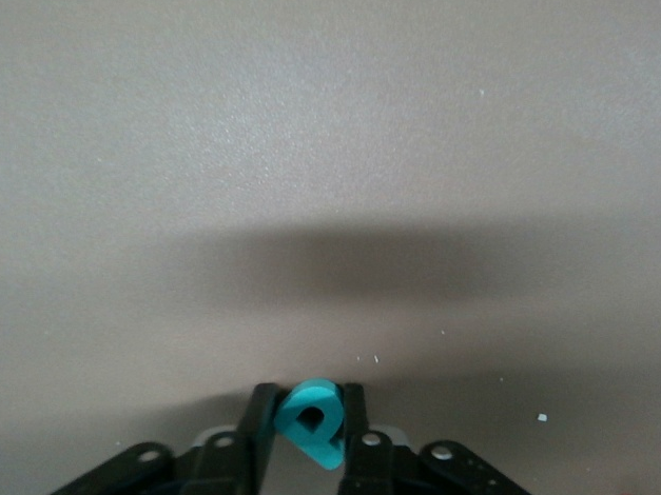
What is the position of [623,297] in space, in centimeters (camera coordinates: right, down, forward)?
(10.9, 1.9, 15.0)

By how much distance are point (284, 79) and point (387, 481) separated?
4.93 inches

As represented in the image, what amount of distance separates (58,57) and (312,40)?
87mm

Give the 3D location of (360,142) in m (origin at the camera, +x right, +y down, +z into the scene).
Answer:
(0.010, -0.037, 0.144)

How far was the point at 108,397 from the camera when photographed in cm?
15.6

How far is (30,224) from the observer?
5.82 inches

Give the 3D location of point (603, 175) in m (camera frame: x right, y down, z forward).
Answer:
(0.098, -0.026, 0.145)

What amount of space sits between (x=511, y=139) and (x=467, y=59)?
3.2 cm

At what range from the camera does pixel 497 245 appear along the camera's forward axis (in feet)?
0.485

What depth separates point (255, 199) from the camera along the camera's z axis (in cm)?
14.6

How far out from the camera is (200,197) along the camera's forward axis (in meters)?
0.146

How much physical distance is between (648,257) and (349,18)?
13.8 centimetres

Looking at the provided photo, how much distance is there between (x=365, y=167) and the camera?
14.5cm

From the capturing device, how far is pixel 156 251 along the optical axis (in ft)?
0.488

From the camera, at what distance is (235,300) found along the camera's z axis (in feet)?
0.495

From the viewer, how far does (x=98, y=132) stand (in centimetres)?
14.4

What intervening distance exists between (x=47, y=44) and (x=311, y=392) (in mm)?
151
